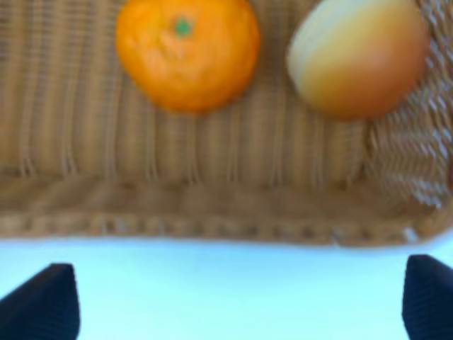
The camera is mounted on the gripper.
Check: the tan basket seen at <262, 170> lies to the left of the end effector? no
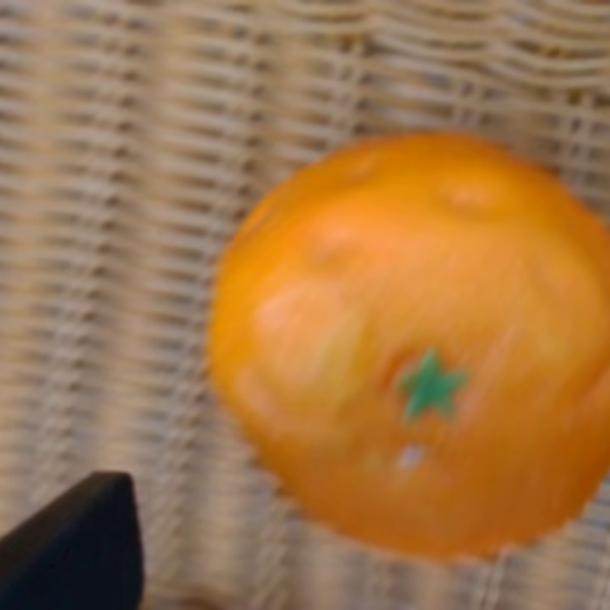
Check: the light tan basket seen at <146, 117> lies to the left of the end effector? yes
